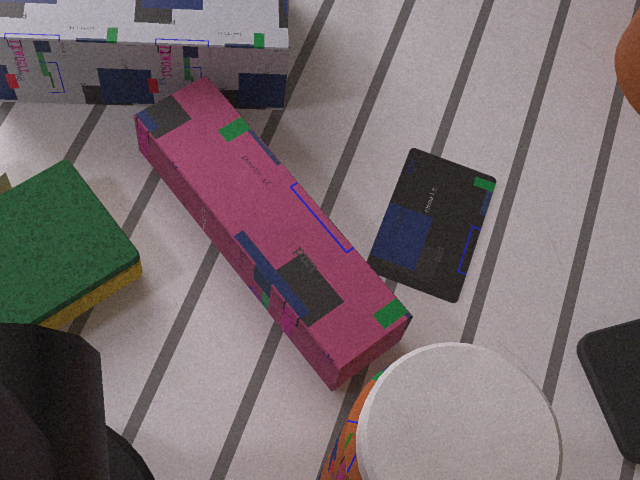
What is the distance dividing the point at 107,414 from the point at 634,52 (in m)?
0.37

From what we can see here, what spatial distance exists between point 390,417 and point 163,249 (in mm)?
214

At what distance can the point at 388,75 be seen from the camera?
54.0cm

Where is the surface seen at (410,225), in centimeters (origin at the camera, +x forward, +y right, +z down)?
(49.5, 5.1, -0.8)

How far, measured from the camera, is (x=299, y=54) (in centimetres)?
54.1

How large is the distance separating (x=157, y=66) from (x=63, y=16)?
2.15 inches

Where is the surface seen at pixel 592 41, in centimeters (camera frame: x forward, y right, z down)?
(56.9, 17.6, -12.9)

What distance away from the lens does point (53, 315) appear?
0.43 metres

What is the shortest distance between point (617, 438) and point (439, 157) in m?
0.18

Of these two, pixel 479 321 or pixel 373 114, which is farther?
pixel 373 114

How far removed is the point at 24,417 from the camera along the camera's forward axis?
0.792 feet

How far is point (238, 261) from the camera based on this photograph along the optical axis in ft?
1.50

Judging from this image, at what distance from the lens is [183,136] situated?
0.46 m

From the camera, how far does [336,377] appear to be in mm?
427

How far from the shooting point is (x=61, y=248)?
44.1cm

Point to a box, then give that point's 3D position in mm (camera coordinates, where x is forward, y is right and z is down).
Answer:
[271,232], at (444, -25, -4)

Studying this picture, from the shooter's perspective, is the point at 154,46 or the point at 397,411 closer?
the point at 397,411

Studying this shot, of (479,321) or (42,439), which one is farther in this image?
(479,321)
